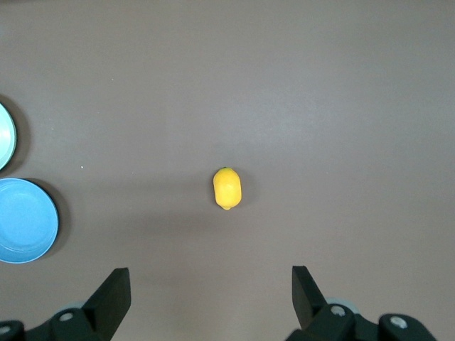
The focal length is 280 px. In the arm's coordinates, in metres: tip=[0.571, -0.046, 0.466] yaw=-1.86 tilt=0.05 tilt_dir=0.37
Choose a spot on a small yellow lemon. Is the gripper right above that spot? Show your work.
Small yellow lemon: at (227, 187)
Going straight down, the gripper lands at: (228, 185)
Error right in the image ≈ -0.002 m
Error up in the image ≈ -0.005 m
Image right, in the arm's axes = (cos(yaw), sin(yaw)) = (cos(-1.86), sin(-1.86)) = (-0.285, -0.958)
Image up, in the arm's axes = (-sin(yaw), cos(yaw)) = (0.958, -0.285)
Move = error right · image right + error up · image up = -0.002 · (-0.285, -0.958) + (-0.005) · (0.958, -0.285) = (-0.004, 0.003) m
Goal = tip + move = (0.571, -0.046) + (-0.004, 0.003) = (0.567, -0.043) m
Distance to move = √((-0.004)² + 0.003²) = 0.005 m
Lined up (within 0.02 m)? 0.005 < 0.02, so yes
